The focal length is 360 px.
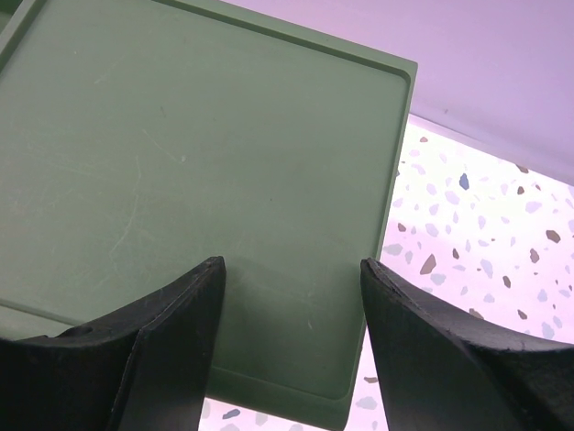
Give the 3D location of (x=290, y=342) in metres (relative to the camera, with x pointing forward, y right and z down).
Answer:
(0.146, 0.001, 0.052)

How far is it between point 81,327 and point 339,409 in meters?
0.10

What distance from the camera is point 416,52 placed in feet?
1.29

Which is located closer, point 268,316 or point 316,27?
point 268,316

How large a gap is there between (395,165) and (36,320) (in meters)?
0.16

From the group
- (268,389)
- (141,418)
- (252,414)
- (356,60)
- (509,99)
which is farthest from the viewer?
(509,99)

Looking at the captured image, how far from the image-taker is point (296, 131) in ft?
0.57

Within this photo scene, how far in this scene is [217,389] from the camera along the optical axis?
0.14 m

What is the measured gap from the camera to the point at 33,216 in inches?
6.01

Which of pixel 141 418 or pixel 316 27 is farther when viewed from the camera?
pixel 316 27

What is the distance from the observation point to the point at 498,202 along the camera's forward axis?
0.43 meters

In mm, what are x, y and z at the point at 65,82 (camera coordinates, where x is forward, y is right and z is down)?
(172, -105, -63)

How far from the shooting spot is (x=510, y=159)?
45.5cm

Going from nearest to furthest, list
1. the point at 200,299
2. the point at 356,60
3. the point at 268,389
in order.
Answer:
the point at 200,299 < the point at 268,389 < the point at 356,60

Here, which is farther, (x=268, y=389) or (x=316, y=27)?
(x=316, y=27)

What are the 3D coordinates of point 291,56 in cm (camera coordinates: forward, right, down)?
(18.8, 0.2, -8.2)

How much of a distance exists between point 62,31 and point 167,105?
0.07 metres

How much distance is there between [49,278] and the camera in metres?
0.15

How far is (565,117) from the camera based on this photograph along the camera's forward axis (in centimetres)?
39.9

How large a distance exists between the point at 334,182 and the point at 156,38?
11.6 centimetres

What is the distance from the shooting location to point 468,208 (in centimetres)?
42.1

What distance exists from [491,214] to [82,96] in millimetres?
427

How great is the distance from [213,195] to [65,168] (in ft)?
0.22
